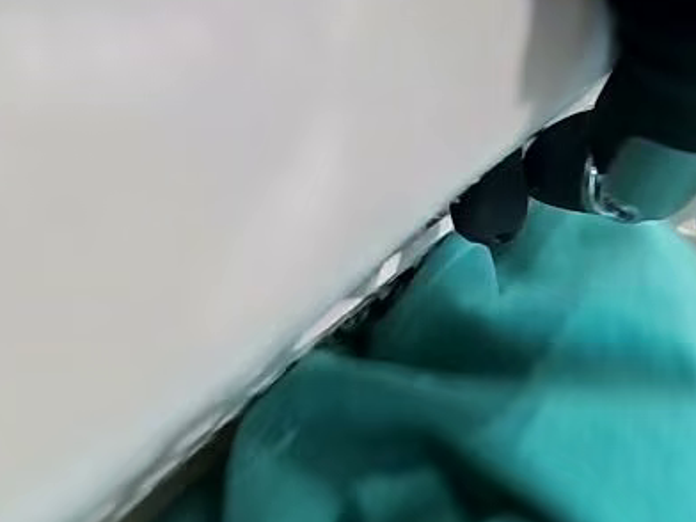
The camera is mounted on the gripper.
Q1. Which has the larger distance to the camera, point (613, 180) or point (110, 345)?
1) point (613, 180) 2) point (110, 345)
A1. 1

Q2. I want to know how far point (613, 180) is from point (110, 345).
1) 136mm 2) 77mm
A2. 2

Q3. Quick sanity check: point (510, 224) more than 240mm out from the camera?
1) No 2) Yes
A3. 1

